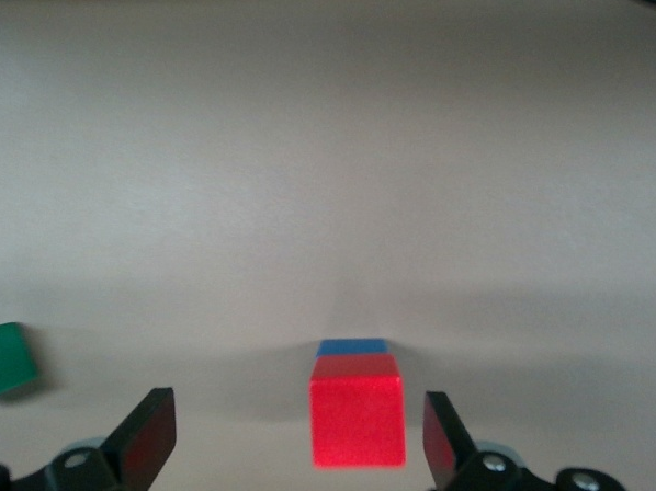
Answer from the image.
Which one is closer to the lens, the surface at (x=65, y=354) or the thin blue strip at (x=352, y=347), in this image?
The thin blue strip at (x=352, y=347)
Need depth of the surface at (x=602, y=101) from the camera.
31.2 centimeters
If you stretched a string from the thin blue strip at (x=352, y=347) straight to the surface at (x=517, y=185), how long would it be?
17.2 centimeters
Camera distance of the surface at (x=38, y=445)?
34.5 centimeters
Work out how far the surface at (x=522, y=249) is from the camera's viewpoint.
31.6 centimeters
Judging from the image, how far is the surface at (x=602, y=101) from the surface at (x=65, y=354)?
46.4 centimeters
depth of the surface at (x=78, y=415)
34.3 centimeters
